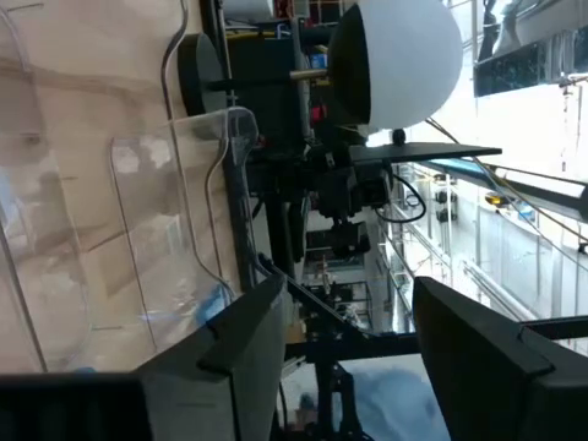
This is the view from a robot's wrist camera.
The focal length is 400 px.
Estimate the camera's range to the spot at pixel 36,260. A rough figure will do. 20 cm or so.
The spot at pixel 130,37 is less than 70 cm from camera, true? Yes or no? Yes
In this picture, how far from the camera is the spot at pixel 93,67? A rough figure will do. Maybe 26 cm.
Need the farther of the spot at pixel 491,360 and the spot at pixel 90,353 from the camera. The spot at pixel 90,353 is farther.
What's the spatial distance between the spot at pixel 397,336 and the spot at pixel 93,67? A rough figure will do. About 71 cm.
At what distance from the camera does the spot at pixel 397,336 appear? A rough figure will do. Maybe 78 cm.
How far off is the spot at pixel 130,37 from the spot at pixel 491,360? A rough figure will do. Roughly 32 cm in a straight line.
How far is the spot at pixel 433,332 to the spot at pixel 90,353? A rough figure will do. About 21 cm apart.
